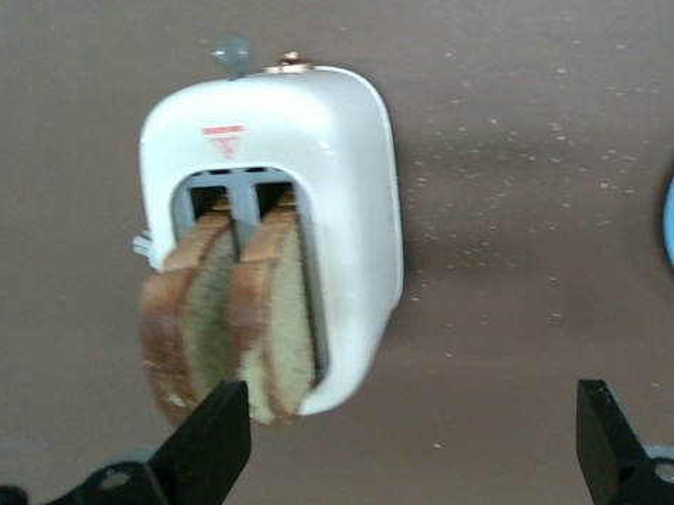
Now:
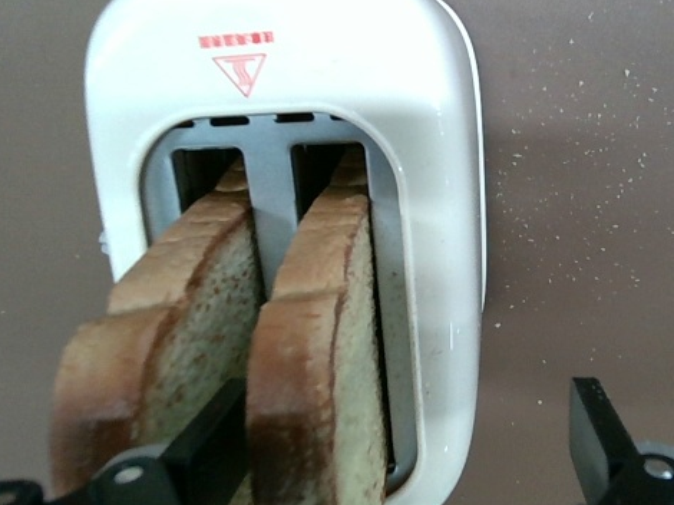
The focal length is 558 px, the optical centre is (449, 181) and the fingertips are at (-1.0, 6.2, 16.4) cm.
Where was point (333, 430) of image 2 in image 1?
[267, 321]
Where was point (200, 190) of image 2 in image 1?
[204, 209]
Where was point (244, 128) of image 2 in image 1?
[228, 175]
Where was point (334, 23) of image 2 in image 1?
[275, 121]
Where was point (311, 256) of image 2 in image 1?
[260, 242]
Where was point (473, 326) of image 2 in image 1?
[368, 286]
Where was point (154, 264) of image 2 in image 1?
[181, 248]
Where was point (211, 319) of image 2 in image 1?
[211, 277]
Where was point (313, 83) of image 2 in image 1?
[264, 152]
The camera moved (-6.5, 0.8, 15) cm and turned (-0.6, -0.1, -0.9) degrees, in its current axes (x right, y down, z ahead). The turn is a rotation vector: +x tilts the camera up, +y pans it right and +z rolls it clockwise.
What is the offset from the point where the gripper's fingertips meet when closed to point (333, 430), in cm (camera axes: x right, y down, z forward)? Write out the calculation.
Same point in image 1: (267, 321)
Lens distortion: small
With the camera's turn undone = (267, 321) rotated by (0.6, 0.1, 0.9) degrees = (266, 312)
Disparity in y = 312 − 430 = -118 px
Pixels from centre = 312 − 181 = 131 px
Depth = (focal length × move down − pixels from centre × move ahead) / disparity = (558 × 0.8 − 131 × 15) / (-118) = (446.4 − 1965) / (-118) = -1518.6 / (-118) = 12.9 cm
Right of the camera = (x − centre x) × depth / focal length = (333 − 449) × 12.9 / 558 = -2.7 cm
Down from the camera = (y − centre y) × depth / focal length = (430 − 181) × 12.9 / 558 = 5.8 cm
From the fingertips = (right, down, depth) − fingertips = (-2.7, 5.8, 12.9) − (-1.0, 6.2, 16.4) = (-1.7, -0.4, -3.5) cm
Would closing now pinch that exact spot? maybe
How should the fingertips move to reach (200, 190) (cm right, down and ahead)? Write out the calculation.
Same point in image 1: (204, 209)
Lens distortion: small
With the camera's turn undone = (204, 209) rotated by (0.6, 0.1, 0.9) degrees = (205, 199)
Disparity in y = 199 − 190 = 9 px, too small to triangulate
Estimated depth ≈ 20.0 cm
Right of the camera = (x − centre x) × depth / focal length = (200 − 449) × 20.0 / 558 = -8.9 cm
Down from the camera = (y − centre y) × depth / focal length = (190 − 181) × 20.0 / 558 = 0.3 cm
From the fingertips = (right, down, depth) − fingertips = (-8.9, 0.3, 20.0) − (-1.0, 6.2, 16.4) = (-7.9, -5.9, 3.6) cm
Would closing now pinch that exact spot? no
